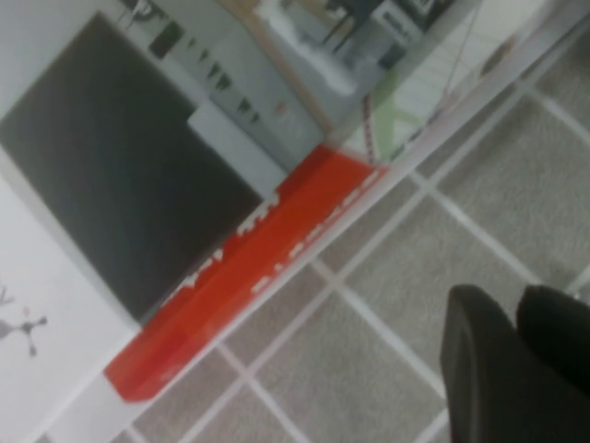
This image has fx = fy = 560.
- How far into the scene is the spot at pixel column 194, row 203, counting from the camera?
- roughly 16.0 cm
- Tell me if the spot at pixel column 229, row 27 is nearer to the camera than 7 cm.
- no
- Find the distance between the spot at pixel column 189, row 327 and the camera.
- roughly 16.1 cm
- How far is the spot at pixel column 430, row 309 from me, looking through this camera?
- roughly 16.1 cm
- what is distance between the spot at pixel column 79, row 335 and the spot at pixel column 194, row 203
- roughly 5.2 cm
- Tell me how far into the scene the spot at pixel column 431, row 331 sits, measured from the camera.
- roughly 16.0 cm
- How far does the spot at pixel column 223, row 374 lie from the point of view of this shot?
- roughly 17.2 cm
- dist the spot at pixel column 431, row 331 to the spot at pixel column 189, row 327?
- roughly 7.0 cm
